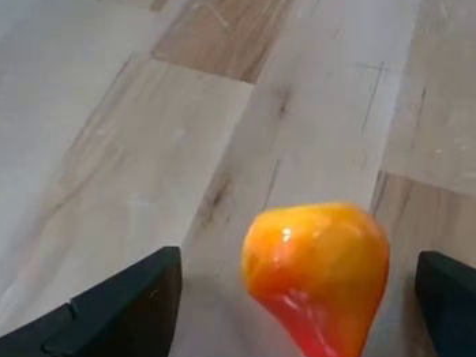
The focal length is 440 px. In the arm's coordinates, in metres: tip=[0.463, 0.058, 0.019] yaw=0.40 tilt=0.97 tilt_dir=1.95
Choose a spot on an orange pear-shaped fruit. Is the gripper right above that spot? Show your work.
Orange pear-shaped fruit: pixel (317, 244)
Where the gripper would land: (301, 278)
Error right in the picture ≈ 0.000 m
Error up in the picture ≈ -0.005 m (measured parallel to the ground, though from here the point appears above the landing spot)
Picture right, in the arm's axes = (cos(yaw), sin(yaw)) = (cos(0.40), sin(0.40)) = (0.921, 0.389)
Picture up, in the arm's axes = (-sin(yaw), cos(yaw)) = (-0.389, 0.921)
Move = error right × picture right + error up × picture up = 0.000 × (0.921, 0.389) + (-0.005) × (-0.389, 0.921) = (0.002, -0.005) m
Target = tip + move = (0.463, 0.058) + (0.002, -0.005) = (0.465, 0.053) m
Length of the move = √(0.002² + (-0.005)²) = 0.005 m
Lined up (within 0.02 m)? 0.005 < 0.02, so yes
